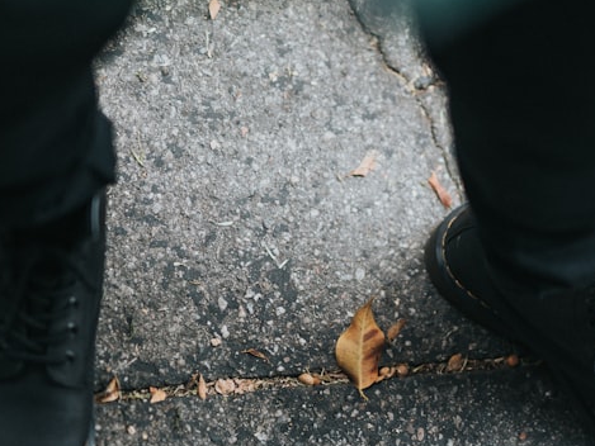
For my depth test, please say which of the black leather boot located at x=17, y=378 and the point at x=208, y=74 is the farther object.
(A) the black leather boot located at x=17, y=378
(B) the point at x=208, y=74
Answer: (B) the point at x=208, y=74
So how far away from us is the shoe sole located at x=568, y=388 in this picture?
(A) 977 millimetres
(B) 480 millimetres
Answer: (A) 977 millimetres
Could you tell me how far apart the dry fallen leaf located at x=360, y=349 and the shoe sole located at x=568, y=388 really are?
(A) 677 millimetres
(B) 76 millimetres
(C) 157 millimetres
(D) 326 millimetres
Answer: (C) 157 millimetres
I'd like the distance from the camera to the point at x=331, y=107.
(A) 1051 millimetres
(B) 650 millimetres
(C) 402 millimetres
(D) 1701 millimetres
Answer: (A) 1051 millimetres
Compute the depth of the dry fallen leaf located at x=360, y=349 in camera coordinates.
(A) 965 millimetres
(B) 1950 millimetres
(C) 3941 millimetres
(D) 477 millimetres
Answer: (A) 965 millimetres
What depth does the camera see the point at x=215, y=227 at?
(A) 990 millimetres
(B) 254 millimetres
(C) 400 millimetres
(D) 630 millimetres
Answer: (A) 990 millimetres
